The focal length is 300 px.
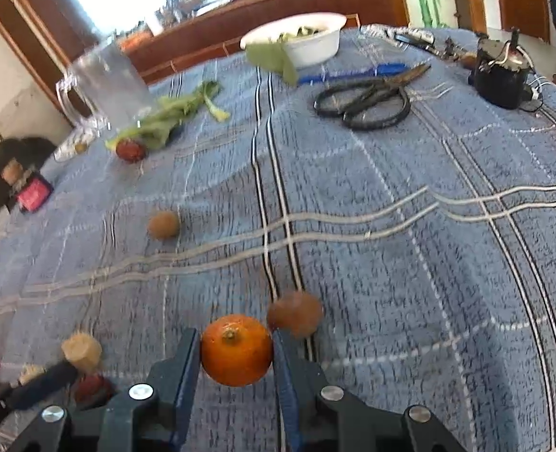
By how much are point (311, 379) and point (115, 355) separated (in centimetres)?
13.8

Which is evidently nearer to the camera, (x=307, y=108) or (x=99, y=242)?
(x=99, y=242)

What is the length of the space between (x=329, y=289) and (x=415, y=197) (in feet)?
0.271

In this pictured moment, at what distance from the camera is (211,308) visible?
160 millimetres

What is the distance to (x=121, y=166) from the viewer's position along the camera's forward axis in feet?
1.051

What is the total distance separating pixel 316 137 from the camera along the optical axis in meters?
0.240

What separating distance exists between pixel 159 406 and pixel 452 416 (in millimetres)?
118

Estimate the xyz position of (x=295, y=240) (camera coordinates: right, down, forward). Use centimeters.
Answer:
(1.0, 0.8, 16.8)

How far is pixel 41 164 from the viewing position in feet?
3.231

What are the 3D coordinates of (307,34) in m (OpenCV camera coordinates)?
(0.055, -0.293, 0.382)

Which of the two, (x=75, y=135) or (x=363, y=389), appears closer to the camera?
(x=363, y=389)

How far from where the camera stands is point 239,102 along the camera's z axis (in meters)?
0.332

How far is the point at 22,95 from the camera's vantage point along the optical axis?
1.019 meters

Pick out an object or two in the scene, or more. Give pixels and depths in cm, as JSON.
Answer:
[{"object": "small orange mandarin", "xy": [236, 350], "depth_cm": 9.8}]

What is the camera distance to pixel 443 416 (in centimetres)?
9.3

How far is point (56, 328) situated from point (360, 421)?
9.36 inches

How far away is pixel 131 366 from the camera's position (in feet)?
0.481

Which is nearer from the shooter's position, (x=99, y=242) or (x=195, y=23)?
(x=99, y=242)
